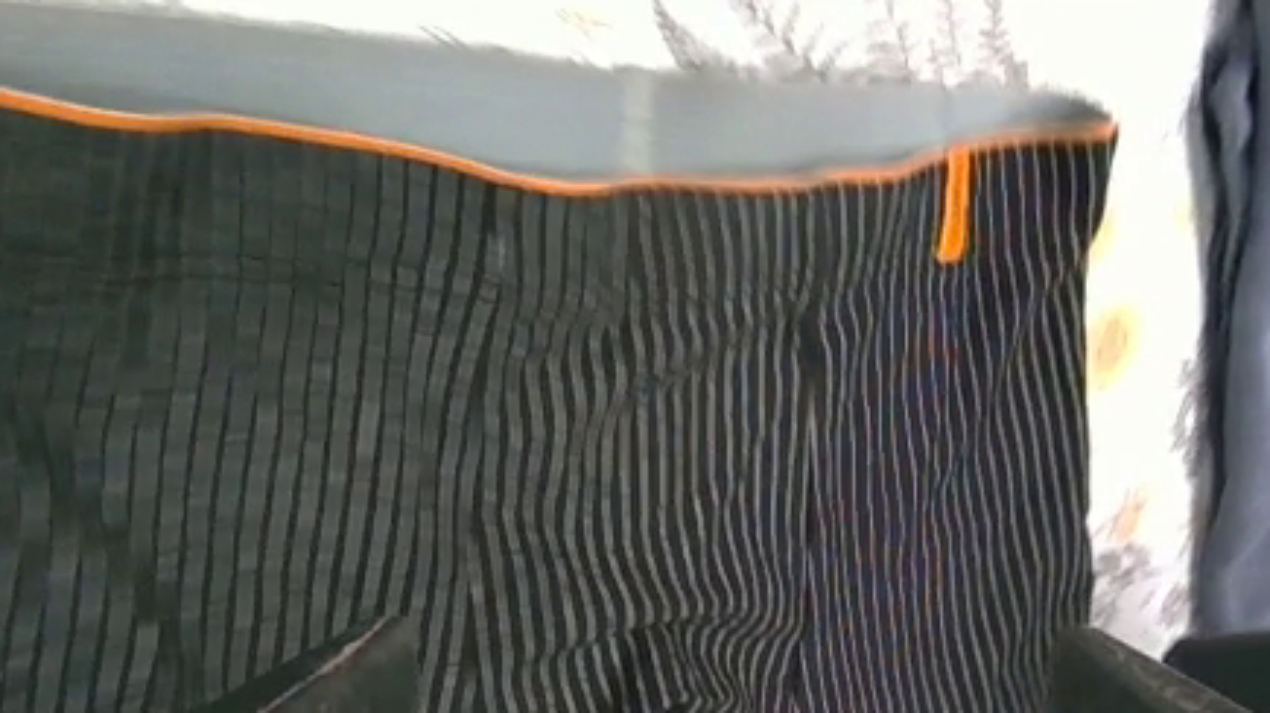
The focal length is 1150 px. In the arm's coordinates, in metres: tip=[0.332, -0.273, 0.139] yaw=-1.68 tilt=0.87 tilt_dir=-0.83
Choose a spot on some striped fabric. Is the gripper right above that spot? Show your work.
Striped fabric: pixel (702, 463)
Going straight down, the gripper lands at: (397, 482)
Gap right in the image ≈ 0.076 m
Gap up in the image ≈ -0.007 m
Image right, in the arm's axes = (cos(yaw), sin(yaw)) = (cos(-1.68), sin(-1.68)) = (-0.109, -0.994)
Image up, in the arm's axes = (-sin(yaw), cos(yaw)) = (0.994, -0.109)
Move = gap right × image right + gap up × image up = 0.076 × (-0.109, -0.994) + (-0.007) × (0.994, -0.109) = (-0.015, -0.075) m
New position = tip + move = (0.332, -0.273) + (-0.015, -0.075) = (0.317, -0.348) m
Distance to move = √((-0.015)² + (-0.075)²) = 0.076 m
Lined up (within 0.02 m)? 0.076 ≥ 0.02, so no
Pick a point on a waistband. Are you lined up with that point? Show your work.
Waistband: pixel (562, 127)
Going straight down, the gripper lands at: (397, 482)
Gap right in the image ≈ 0.043 m
Gap up in the image ≈ 0.071 m
Image right, in the arm's axes = (cos(yaw), sin(yaw)) = (cos(-1.68), sin(-1.68)) = (-0.109, -0.994)
Image up, in the arm's axes = (-sin(yaw), cos(yaw)) = (0.994, -0.109)
Move = gap right × image right + gap up × image up = 0.043 × (-0.109, -0.994) + 0.071 × (0.994, -0.109) = (0.066, -0.050) m
New position = tip + move = (0.332, -0.273) + (0.066, -0.050) = (0.398, -0.323) m
Distance to move = √(0.066² + (-0.050)²) = 0.083 m
Lined up (within 0.02 m)? 0.083 ≥ 0.02, so no
